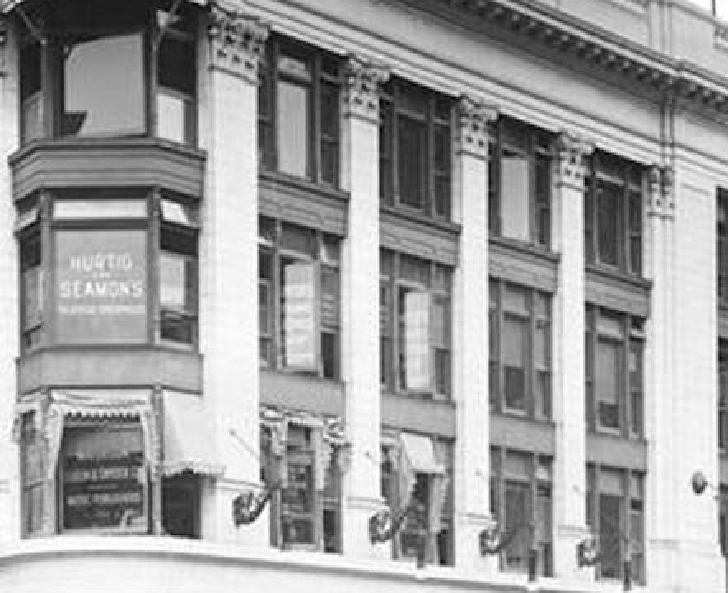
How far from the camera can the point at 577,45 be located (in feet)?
154

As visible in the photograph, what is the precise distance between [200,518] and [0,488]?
3475mm

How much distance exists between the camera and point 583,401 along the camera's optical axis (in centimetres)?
4740

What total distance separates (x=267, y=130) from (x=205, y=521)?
7291 millimetres

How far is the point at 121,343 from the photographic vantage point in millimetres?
38371

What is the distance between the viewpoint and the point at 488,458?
44.9 meters

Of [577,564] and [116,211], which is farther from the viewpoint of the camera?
[577,564]

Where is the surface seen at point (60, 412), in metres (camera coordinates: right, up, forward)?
(-5.13, -1.96, 38.00)

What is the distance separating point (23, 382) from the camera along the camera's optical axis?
3887 centimetres

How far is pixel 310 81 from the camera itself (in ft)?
138

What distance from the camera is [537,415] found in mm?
46381

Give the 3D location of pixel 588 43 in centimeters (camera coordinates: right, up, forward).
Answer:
(465, 523, 4683)

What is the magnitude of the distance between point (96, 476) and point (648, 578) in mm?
15072

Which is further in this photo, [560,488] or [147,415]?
[560,488]

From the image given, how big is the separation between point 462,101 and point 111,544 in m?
12.5

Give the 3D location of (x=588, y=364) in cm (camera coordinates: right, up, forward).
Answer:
(476, -145, 4785)

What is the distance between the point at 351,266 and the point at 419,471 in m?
4.29

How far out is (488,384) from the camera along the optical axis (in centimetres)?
4509

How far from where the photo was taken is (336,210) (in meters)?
42.1

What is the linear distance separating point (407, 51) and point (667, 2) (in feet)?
28.9
